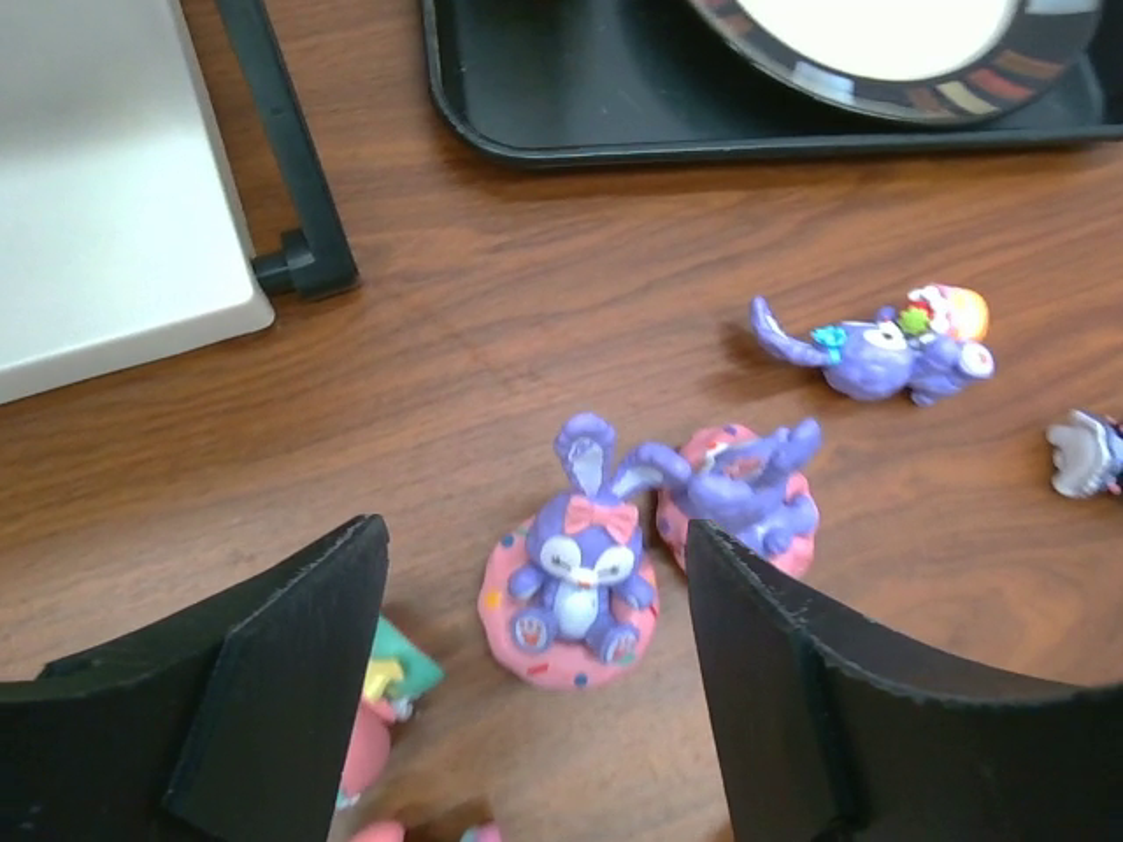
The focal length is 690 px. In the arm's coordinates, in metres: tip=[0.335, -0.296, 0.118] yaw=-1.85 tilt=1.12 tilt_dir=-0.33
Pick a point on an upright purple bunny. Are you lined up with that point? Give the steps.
Upright purple bunny: at (564, 590)
Where the gripper would land if lowered vertically: (519, 565)
Error right in the image ~ 0.014 m
Error up in the image ~ -0.008 m
Image right, in the arm's axes = (cos(yaw), sin(yaw)) = (cos(-1.85), sin(-1.85)) = (-0.276, -0.961)
Image up, in the arm's axes = (-sin(yaw), cos(yaw)) = (0.961, -0.276)
Move = error right * image right + error up * image up = 0.014 * (-0.276, -0.961) + (-0.008) * (0.961, -0.276) = (-0.012, -0.011) m
Target = tip + move = (0.335, -0.296) + (-0.012, -0.011) = (0.323, -0.307) m
Distance to move = sqrt((-0.012)**2 + (-0.011)**2) = 0.016 m
Lined up (within 0.02 m)? 0.016 < 0.02, so yes
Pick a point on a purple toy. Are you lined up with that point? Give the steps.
Purple toy: at (876, 351)
Where the gripper would land if lowered vertically: (519, 565)
Error right in the image ~ 0.129 m
Error up in the image ~ 0.077 m
Image right, in the arm's axes = (cos(yaw), sin(yaw)) = (cos(-1.85), sin(-1.85)) = (-0.276, -0.961)
Image up, in the arm's axes = (-sin(yaw), cos(yaw)) = (0.961, -0.276)
Move = error right * image right + error up * image up = 0.129 * (-0.276, -0.961) + 0.077 * (0.961, -0.276) = (0.038, -0.145) m
Target = tip + move = (0.335, -0.296) + (0.038, -0.145) = (0.373, -0.441) m
Distance to move = sqrt(0.038**2 + (-0.145)**2) = 0.150 m
Lined up (within 0.02 m)? 0.150 >= 0.02, so no
